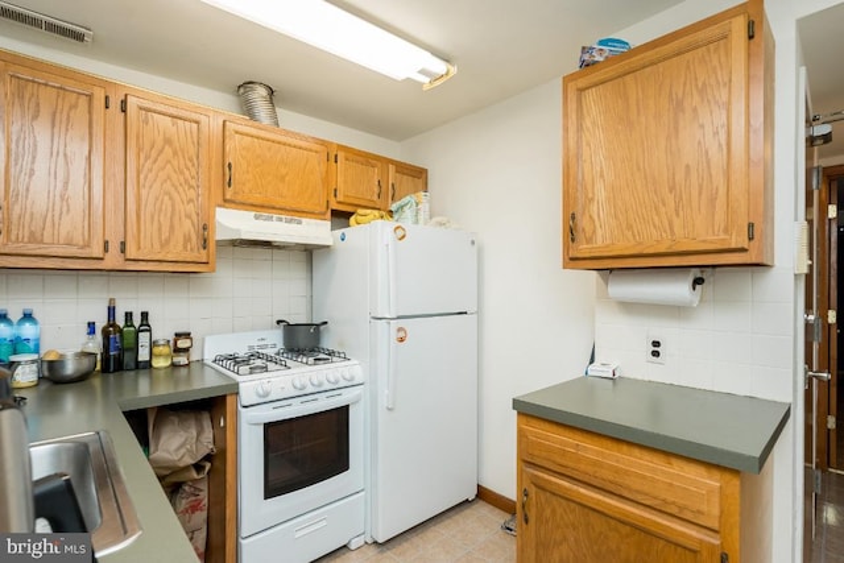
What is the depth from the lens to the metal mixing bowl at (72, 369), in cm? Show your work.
Edges: (41, 367), (97, 362)
Real size parallel to the image plane ≈ 24.2 cm
Size in the image = √((97 − 41)² + (367 − 362)²) = 56 px
Focal length ≈ 420 px
Distance from the camera = focal length × real size ÷ size in the image = 420 × 24.2 ÷ 56 = 181.5 cm
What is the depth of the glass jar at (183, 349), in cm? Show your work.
Edges: (182, 331), (182, 366)
Real size parallel to the image plane ≈ 18.4 cm
Size in the image = 366 − 331 = 35 px
Distance from the camera = focal length × real size ÷ size in the image = 420 × 18.4 ÷ 35 = 220.8 cm
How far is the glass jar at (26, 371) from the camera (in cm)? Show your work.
Edges: (24, 353), (24, 388)
Real size parallel to the image plane ≈ 14.5 cm
Size in the image = 388 − 353 = 35 px
Distance from the camera = focal length × real size ÷ size in the image = 420 × 14.5 ÷ 35 = 174.0 cm
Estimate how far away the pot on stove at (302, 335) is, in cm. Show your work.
Edges: (276, 322), (327, 324)
Real size parallel to the image plane ≈ 30.1 cm
Size in the image = √((327 − 276)² + (324 − 322)²) = 51 px
Distance from the camera = focal length × real size ÷ size in the image = 420 × 30.1 ÷ 51 = 247.9 cm
